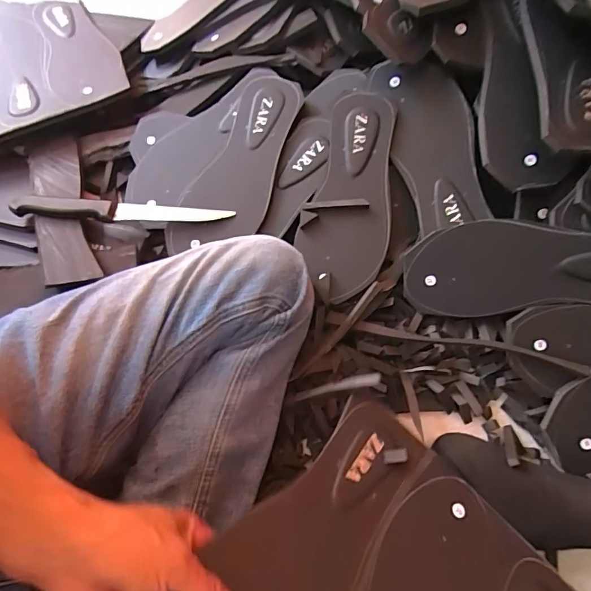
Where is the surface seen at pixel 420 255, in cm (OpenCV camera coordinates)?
(13.6, -4.3, 46.7)

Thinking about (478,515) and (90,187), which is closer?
(478,515)

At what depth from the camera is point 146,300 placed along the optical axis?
0.376m

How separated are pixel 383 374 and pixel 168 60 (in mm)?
530

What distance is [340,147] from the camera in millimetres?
496

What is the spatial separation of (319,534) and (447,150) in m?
0.430

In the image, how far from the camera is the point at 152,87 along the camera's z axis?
60.8 cm

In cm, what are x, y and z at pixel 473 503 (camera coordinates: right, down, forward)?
(15.1, 17.7, 36.6)

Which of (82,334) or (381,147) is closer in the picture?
(82,334)

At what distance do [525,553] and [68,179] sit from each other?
2.047 ft

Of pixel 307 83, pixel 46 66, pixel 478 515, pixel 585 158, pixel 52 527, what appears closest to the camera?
pixel 52 527

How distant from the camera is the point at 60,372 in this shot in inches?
13.86

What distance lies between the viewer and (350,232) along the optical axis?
0.484 m

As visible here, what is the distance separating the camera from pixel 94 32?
635mm

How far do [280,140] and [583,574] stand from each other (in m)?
0.546

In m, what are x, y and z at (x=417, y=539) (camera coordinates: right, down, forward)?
(0.096, 0.192, 0.338)

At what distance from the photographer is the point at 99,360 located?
0.357m

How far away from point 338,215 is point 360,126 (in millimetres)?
106

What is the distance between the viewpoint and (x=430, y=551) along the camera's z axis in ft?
1.104

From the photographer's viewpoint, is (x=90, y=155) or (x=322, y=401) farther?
(x=90, y=155)

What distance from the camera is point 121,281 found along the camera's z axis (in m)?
0.395

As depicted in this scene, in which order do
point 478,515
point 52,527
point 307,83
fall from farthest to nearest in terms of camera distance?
point 307,83 > point 478,515 > point 52,527

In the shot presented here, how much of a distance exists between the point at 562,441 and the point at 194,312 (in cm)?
38.0
